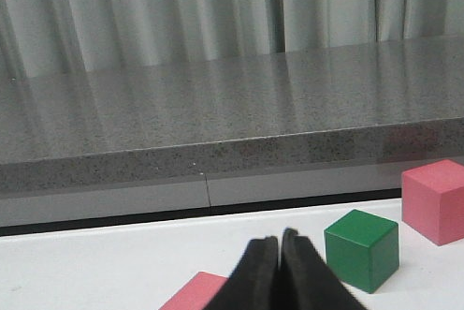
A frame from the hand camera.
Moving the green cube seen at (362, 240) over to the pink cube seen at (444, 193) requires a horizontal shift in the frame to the right.
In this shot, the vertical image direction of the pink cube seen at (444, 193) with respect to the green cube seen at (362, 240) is up.
